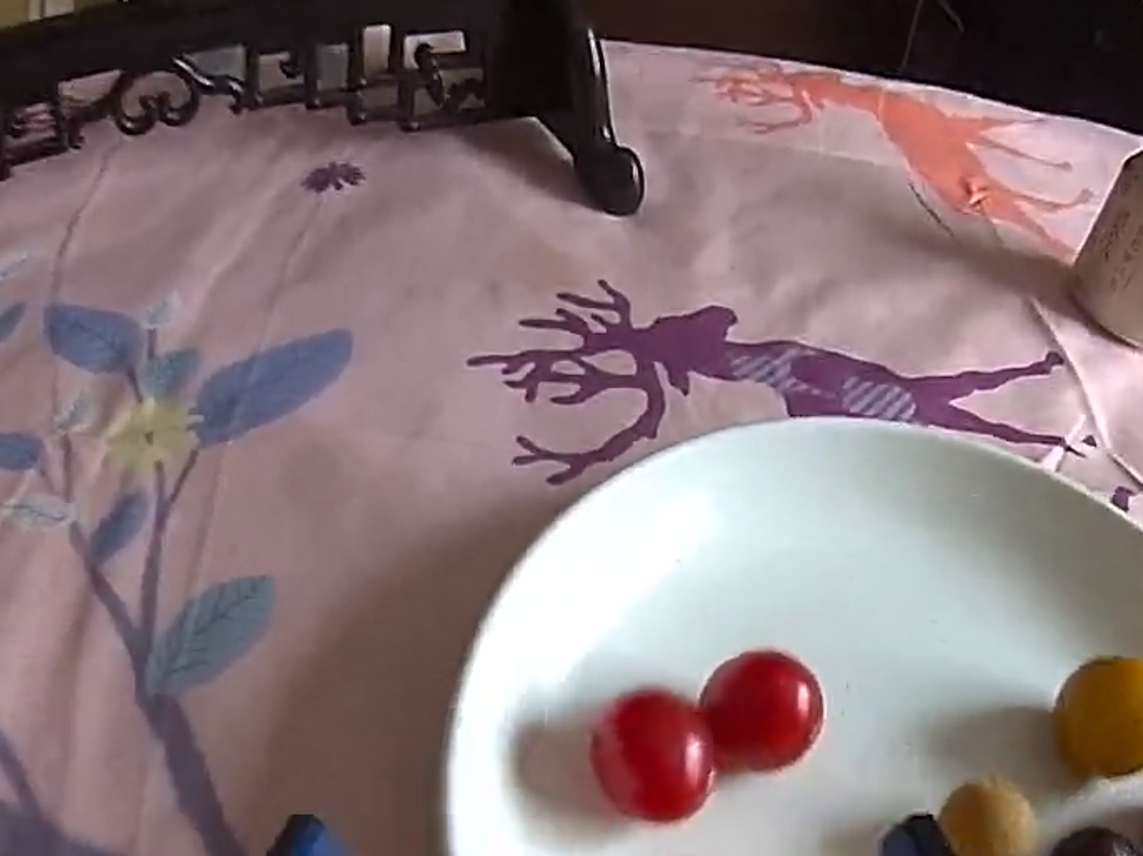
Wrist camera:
Could you work out how the tomato seen at 648,753 must move to reach the white oval plate seen at 943,580, in terms of the camera's left/right, up/down and forward/back?
Answer:
Right: 3.7 inches / up: 1.5 inches / forward: 2.9 inches.
If the gripper fingers can only open to 0.6 inches, is the tomato seen at 648,753 too wide to fit between them?
Answer:
Yes.
